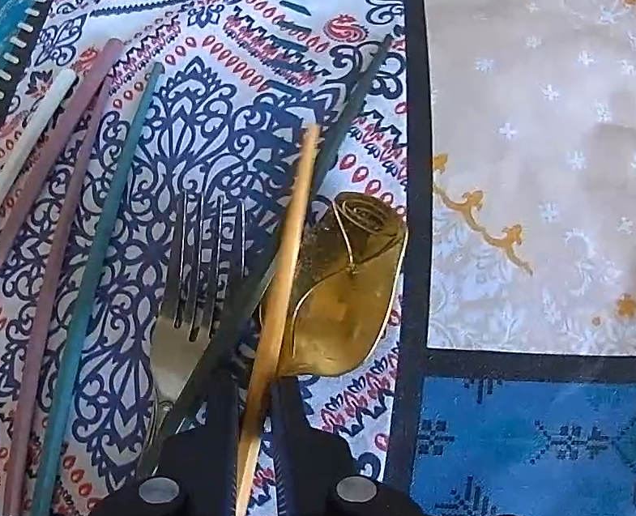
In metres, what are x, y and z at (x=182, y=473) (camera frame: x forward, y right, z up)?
(0.079, -0.023, -0.038)

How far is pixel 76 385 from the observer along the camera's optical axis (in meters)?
0.137

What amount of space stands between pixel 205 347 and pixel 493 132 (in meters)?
0.104

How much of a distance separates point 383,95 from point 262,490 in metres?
0.119

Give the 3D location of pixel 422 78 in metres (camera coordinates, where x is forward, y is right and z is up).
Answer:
(0.147, 0.034, 0.056)

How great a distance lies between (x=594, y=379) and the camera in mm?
116

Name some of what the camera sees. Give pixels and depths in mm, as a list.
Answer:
- gold-coloured metal spoon (346, 286): 125 mm
- light wooden chopstick (286, 268): 125 mm
- dark thin chopstick (341, 114): 146 mm
- silver metal fork (190, 286): 141 mm
- patchwork-print cloth mat (624, 74): 138 mm

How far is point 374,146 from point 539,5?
87 millimetres

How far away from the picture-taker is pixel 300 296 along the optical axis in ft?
0.414

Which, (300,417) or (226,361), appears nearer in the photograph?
(300,417)

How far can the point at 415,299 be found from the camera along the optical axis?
13.0cm

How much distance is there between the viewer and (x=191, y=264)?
14.3 centimetres

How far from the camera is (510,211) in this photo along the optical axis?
13.2 centimetres

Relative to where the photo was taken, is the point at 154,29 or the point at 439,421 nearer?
the point at 439,421

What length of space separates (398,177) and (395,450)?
0.074m

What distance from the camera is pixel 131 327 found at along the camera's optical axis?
0.140 m

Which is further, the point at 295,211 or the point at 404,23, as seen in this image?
the point at 404,23

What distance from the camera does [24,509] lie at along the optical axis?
127 mm
